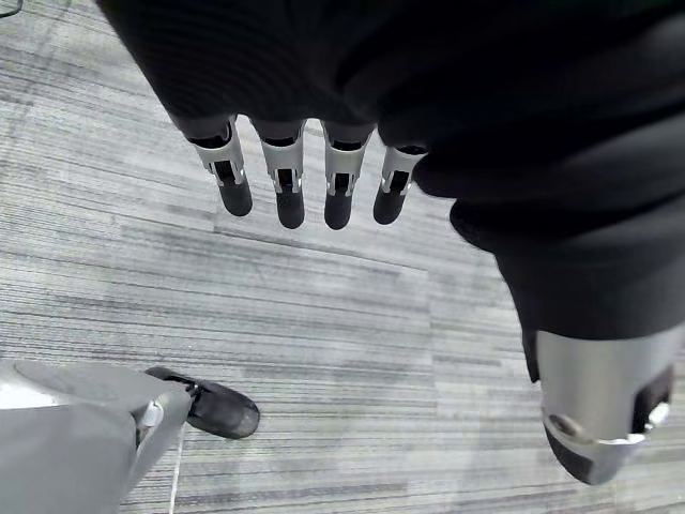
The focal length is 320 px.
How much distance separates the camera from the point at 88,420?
0.160 metres

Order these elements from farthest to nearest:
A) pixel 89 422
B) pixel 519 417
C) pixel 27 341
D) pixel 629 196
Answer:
pixel 519 417, pixel 27 341, pixel 89 422, pixel 629 196

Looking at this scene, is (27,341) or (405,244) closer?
(27,341)

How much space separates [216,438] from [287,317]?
20.6cm

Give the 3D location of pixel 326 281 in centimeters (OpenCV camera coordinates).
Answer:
(-4.7, 2.5, 61.6)

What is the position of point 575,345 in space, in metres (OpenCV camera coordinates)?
(0.047, 0.016, 0.067)

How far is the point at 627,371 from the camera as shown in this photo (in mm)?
66

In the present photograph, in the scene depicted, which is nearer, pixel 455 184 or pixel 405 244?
pixel 455 184

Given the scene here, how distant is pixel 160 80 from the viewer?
0.240 ft

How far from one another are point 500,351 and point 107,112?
894 millimetres

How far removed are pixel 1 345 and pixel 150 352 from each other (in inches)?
6.88

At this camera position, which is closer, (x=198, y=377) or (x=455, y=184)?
(x=455, y=184)

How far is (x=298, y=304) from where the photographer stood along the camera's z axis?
581 mm

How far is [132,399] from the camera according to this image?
0.661 ft

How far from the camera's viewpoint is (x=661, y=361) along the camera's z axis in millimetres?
65

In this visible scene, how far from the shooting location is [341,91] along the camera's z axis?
66 mm

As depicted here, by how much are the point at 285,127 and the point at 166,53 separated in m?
0.041

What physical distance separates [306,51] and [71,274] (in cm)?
57.9

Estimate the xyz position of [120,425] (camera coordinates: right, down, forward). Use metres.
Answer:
(-0.130, 0.088, 0.182)

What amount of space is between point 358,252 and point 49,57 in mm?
648

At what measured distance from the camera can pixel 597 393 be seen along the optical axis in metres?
0.074

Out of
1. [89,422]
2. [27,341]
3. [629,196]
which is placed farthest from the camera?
[27,341]

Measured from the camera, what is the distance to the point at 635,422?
7.8 centimetres
